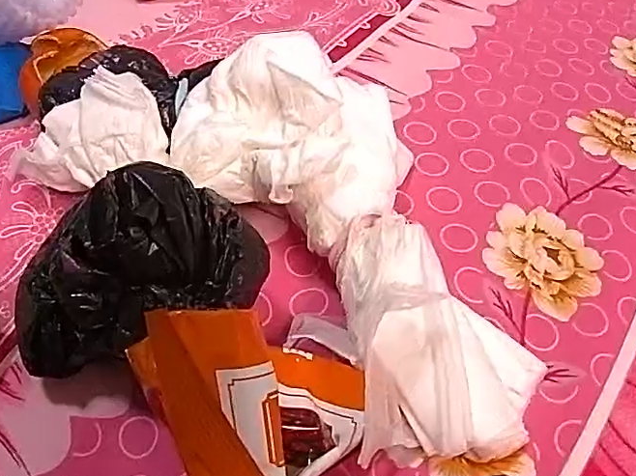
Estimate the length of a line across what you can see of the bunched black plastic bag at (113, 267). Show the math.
Real span: about 7.8 cm
Endpoints: (16, 309), (239, 214)
Span in the image = sqrt((239 - 16)^2 + (309 - 214)^2) = 242 px
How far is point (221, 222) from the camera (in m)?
0.178
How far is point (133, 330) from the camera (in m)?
0.171
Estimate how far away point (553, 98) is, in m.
0.254
